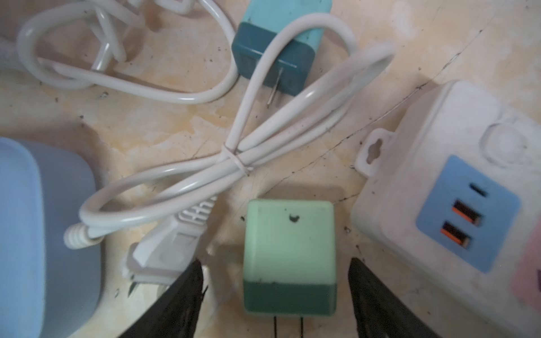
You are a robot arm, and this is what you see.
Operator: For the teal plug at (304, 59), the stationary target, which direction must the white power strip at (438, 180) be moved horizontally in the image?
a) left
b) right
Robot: a)
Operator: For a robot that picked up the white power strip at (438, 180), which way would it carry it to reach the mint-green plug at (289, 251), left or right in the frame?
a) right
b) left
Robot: b)
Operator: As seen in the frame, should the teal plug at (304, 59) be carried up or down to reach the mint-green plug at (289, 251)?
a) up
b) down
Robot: b)
